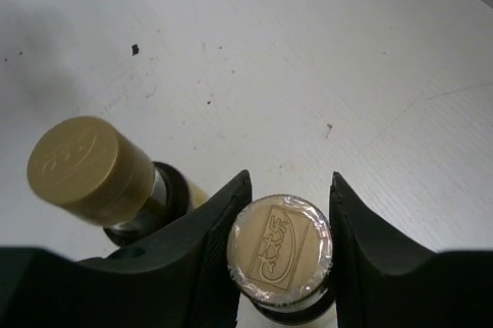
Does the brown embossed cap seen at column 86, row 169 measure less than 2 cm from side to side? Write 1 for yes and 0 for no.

0

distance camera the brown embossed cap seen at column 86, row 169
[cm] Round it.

around 11 cm

